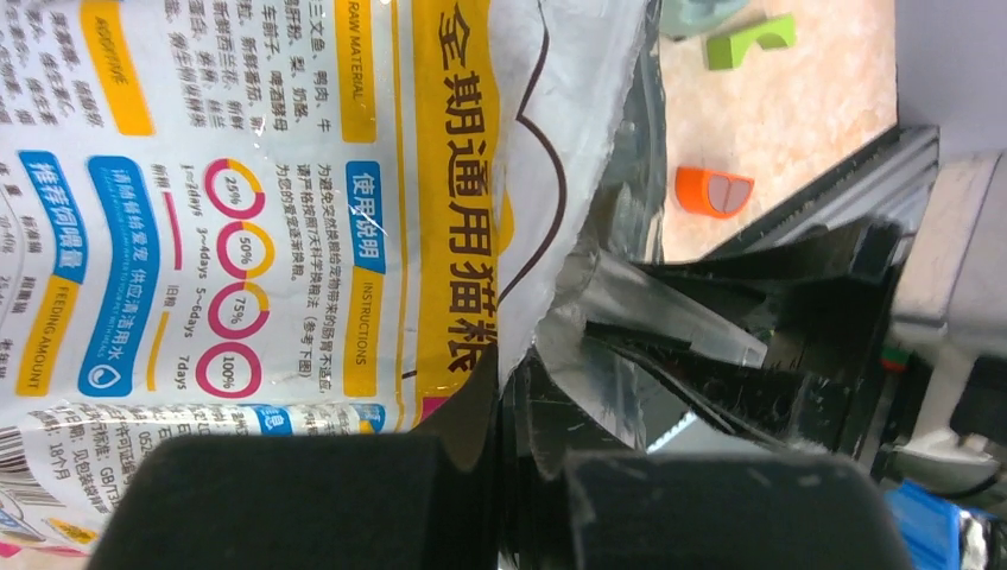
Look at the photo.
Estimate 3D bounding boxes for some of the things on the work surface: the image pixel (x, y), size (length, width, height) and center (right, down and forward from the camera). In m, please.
1. orange toy block: [702, 191], [0.060, 0.038, 0.033], [0.180, -0.080, 0.445] m

